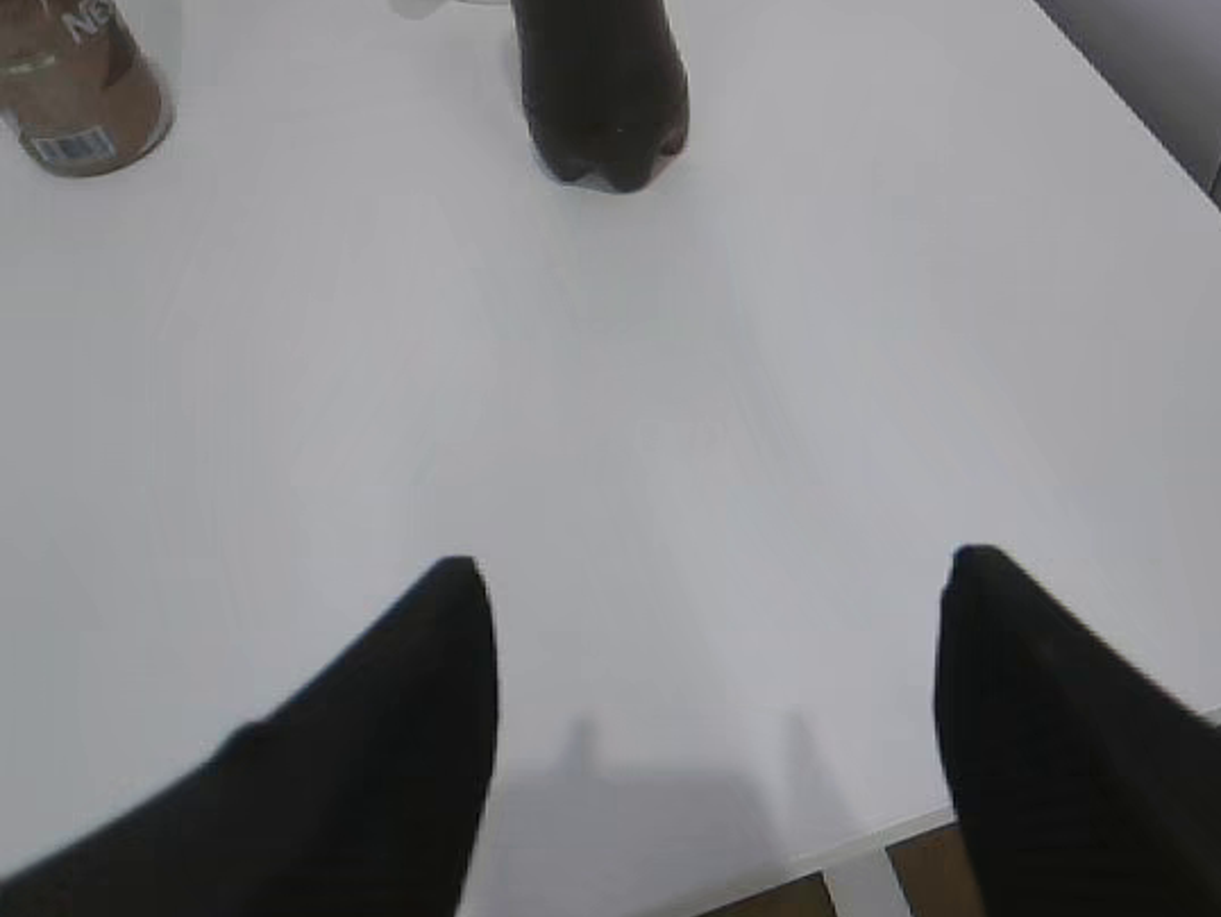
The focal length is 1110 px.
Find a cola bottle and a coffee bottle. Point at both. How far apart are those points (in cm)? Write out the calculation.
Cola bottle: at (607, 107), depth ≈ 39.2 cm
Coffee bottle: at (82, 98), depth ≈ 40.8 cm
Difference across the image ≈ 19.2 cm
Depth difference = 40.8 - 39.2 = 1.6 cm
Distance = √(difference across the image² + depth difference²) = √(19.2² + 1.6²) = 19.3 cm
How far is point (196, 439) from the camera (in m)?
0.363
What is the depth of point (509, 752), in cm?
29.8
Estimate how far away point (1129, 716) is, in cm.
8.6
